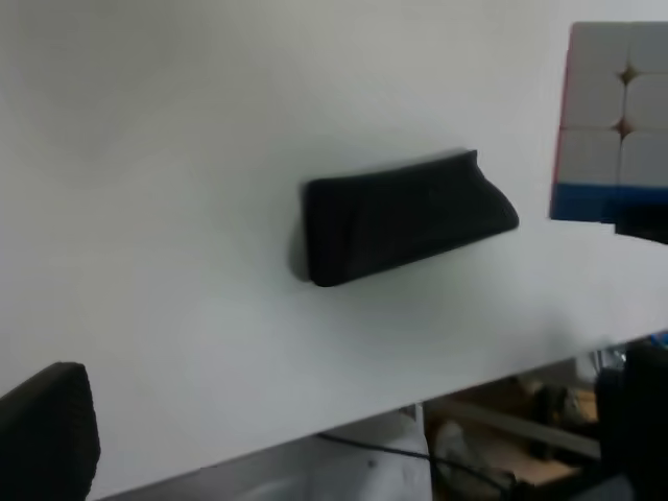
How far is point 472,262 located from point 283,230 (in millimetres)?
179

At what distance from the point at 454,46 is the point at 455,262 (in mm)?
169

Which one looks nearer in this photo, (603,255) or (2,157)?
(2,157)

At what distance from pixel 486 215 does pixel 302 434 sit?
0.208m

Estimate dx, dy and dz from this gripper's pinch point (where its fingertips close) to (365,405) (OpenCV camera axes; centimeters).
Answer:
(1.7, 8.3, 34.0)

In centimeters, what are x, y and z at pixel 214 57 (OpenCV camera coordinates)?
(-7.4, -11.6, 38.4)

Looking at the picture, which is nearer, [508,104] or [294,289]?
[294,289]

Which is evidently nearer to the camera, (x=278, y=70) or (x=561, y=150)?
(x=561, y=150)

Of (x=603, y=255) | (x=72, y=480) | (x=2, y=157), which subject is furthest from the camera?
(x=603, y=255)

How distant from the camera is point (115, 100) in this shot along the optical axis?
352 millimetres

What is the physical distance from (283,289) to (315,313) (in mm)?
31

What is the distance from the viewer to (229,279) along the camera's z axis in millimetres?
394

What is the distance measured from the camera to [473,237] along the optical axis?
47.1cm

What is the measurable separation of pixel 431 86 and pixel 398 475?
0.400 meters

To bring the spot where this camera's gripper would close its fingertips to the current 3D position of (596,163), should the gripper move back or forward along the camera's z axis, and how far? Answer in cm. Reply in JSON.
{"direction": "forward", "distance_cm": 5.5}

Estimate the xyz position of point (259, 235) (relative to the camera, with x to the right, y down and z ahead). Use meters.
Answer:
(-0.050, -0.010, 0.405)

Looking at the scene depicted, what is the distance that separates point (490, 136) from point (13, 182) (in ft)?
1.169

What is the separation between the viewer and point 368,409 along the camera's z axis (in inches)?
18.18

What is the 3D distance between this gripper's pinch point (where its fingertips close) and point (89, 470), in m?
0.050

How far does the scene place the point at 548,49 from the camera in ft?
1.848

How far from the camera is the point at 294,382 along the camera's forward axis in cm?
42.4

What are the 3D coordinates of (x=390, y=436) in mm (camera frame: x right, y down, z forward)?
(55, 190, 657)

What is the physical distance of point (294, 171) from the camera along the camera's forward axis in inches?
16.49

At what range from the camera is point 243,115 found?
396mm

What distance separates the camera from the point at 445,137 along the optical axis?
0.496 meters

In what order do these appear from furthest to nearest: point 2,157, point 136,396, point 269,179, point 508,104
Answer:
point 508,104 > point 269,179 > point 136,396 > point 2,157

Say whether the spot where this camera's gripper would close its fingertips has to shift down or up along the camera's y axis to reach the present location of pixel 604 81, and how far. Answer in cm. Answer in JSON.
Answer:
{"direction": "up", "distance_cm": 7.5}
